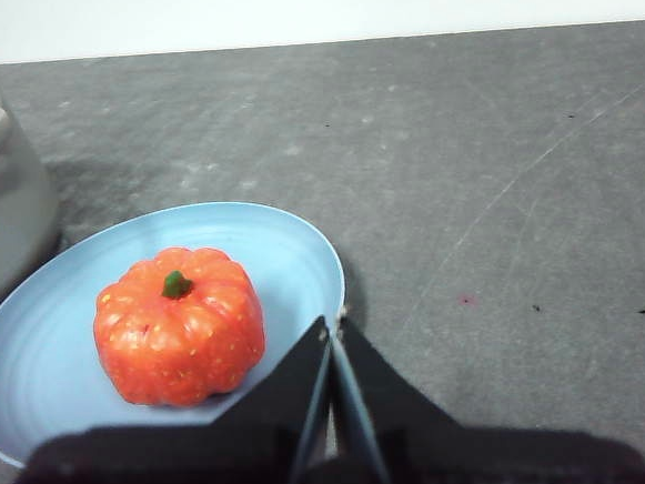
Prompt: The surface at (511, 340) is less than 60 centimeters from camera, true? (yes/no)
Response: Yes

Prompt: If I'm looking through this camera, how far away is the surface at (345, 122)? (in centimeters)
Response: The camera is 50.2 centimeters from the surface at (345, 122).

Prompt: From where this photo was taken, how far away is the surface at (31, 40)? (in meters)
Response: Roughly 0.840 meters from the viewpoint.

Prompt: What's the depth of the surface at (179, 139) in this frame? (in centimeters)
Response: Estimated at 52.2 centimeters.

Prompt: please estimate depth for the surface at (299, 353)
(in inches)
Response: 4.1 inches, roughly.

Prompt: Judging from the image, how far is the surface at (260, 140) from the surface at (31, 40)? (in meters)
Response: It's about 0.595 meters.

